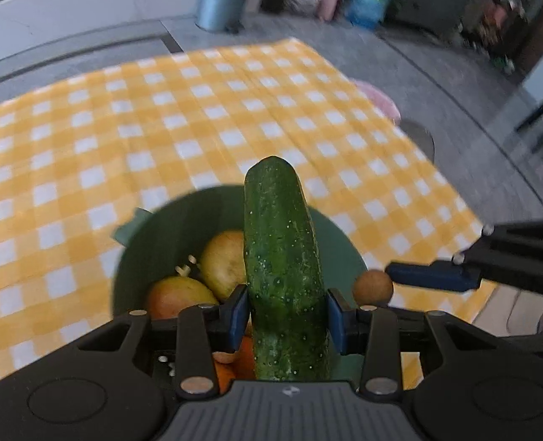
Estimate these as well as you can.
1. Please tell me the depth of point column 434, row 53 as seen from the camera.
224 centimetres
2. Tell which is farther away: point column 196, row 40 or point column 511, row 122.
point column 511, row 122
3. Depth reading at point column 464, row 234?
42 centimetres
4. What is the depth value of point column 224, row 366?
20 centimetres
5. Point column 464, row 234 and point column 286, row 296: distance?
41 centimetres
6. Guess how far point column 468, row 11 is from the lens.
275 centimetres
7. What's the depth of point column 286, row 296 in this frame?
13 centimetres
